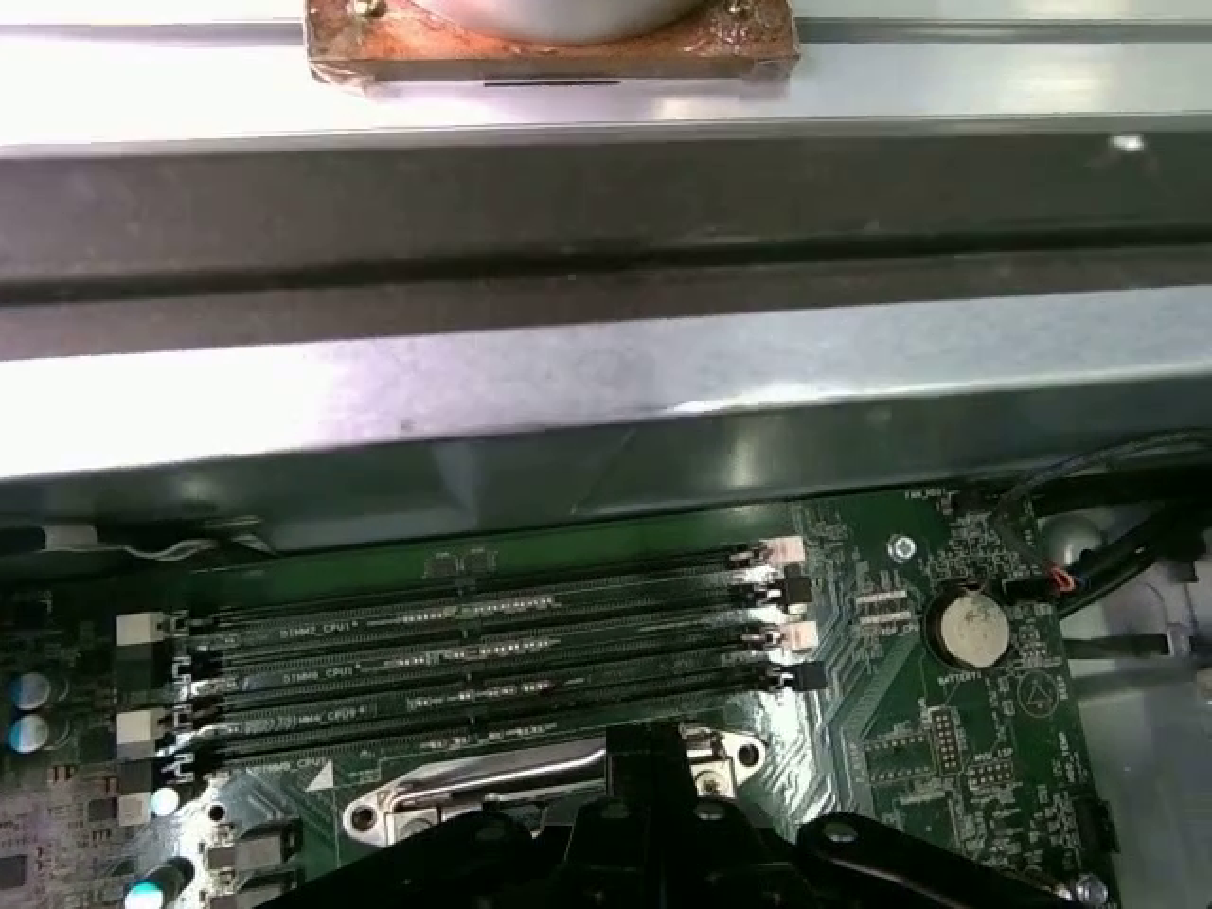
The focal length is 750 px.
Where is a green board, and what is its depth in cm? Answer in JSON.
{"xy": [966, 758], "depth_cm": 19.8}
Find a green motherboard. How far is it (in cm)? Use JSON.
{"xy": [213, 714], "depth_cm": 17.0}
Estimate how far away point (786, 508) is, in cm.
20.1
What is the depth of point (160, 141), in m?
0.22
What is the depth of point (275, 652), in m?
0.18
